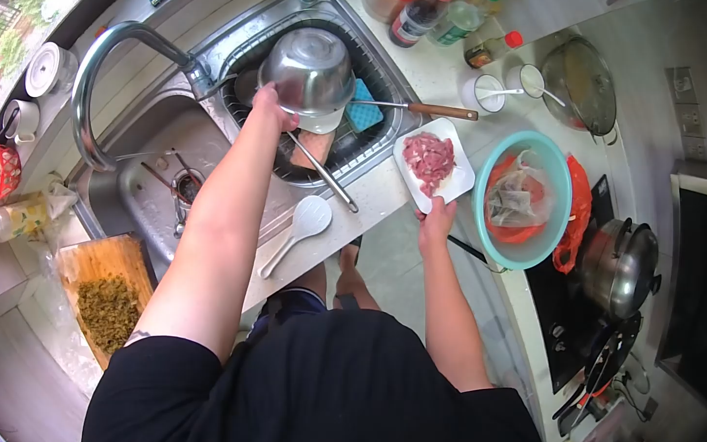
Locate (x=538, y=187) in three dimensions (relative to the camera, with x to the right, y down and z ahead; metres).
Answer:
(0.435, -0.077, 0.600)

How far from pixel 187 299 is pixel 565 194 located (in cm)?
74.6

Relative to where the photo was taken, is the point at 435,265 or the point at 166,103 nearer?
the point at 435,265

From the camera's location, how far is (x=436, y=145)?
1.823 feet

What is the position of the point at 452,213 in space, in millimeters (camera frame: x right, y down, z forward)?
(191, -14, 556)

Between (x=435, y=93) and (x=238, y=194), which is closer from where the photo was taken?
(x=238, y=194)

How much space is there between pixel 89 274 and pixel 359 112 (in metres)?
0.742

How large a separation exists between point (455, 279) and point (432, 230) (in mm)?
99

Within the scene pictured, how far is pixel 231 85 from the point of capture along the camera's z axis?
55.8 cm

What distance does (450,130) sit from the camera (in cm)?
58.7

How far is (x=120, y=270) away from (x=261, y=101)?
478mm

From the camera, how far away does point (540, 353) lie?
80.0cm

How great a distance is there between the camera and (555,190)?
1.895 ft

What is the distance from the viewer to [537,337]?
779 mm

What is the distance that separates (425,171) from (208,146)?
544 millimetres

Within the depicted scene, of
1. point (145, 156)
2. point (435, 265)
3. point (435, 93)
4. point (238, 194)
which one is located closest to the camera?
point (238, 194)

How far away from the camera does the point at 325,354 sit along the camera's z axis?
0.270m

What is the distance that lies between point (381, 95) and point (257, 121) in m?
0.317

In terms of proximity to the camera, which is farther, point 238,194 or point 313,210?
point 313,210

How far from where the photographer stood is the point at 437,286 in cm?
48.6

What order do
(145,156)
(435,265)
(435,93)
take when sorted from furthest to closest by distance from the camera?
(145,156), (435,93), (435,265)

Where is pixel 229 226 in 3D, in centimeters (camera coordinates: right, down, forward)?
(-13.5, 0.6, 30.7)

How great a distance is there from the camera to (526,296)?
2.431 ft
